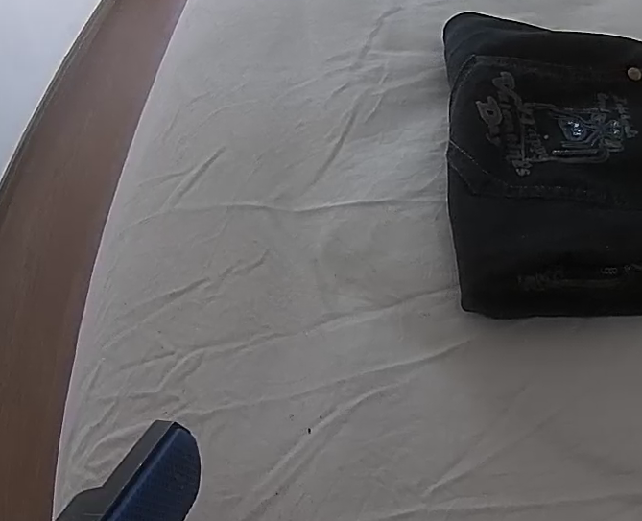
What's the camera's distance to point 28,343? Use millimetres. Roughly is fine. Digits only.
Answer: 1248
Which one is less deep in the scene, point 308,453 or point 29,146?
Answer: point 308,453
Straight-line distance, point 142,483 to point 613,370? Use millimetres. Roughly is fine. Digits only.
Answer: 250
